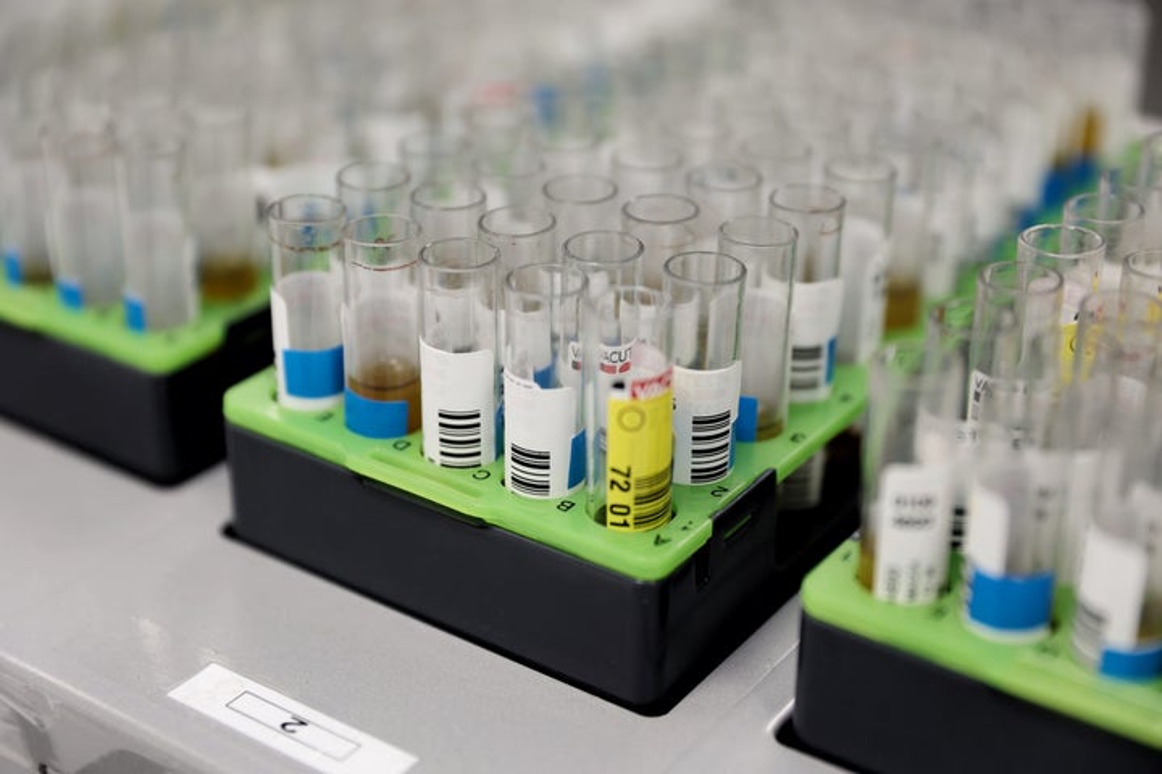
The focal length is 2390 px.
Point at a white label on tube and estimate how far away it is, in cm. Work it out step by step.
Location: (912, 532)
Edge pixels: (906, 603), (917, 465)
Size in pixels = sqrt((917 - 906)^2 + (603 - 465)^2) = 138 px
Real size: about 2.4 cm
Depth = focal length * real size / size in pixels = 2390 * 2.4 / 138 = 41.6 cm
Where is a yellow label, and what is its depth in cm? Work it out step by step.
Location: (639, 457)
Edge pixels: (633, 531), (647, 381)
Size in pixels = sqrt((647 - 633)^2 + (531 - 381)^2) = 151 px
Real size: about 2.8 cm
Depth = focal length * real size / size in pixels = 2390 * 2.8 / 151 = 44.3 cm
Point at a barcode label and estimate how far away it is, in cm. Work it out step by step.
Location: (457, 407)
Edge pixels: (451, 352), (463, 466)
Size in pixels = sqrt((463 - 451)^2 + (466 - 352)^2) = 115 px
Real size: about 2.2 cm
Depth = focal length * real size / size in pixels = 2390 * 2.2 / 115 = 45.7 cm
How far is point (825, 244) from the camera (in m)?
0.50
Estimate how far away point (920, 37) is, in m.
0.65
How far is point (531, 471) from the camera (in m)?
0.45
